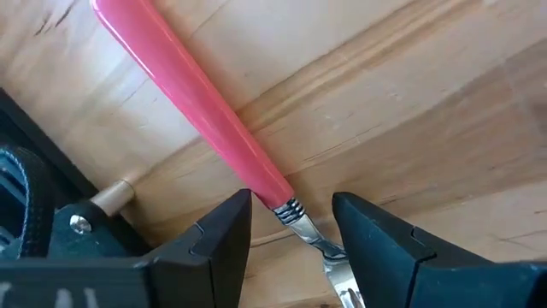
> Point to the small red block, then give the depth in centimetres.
not in frame
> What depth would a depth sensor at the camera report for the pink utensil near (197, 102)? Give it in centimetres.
9.0
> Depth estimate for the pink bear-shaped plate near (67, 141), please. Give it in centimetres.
not in view
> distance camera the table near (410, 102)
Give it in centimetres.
8.8
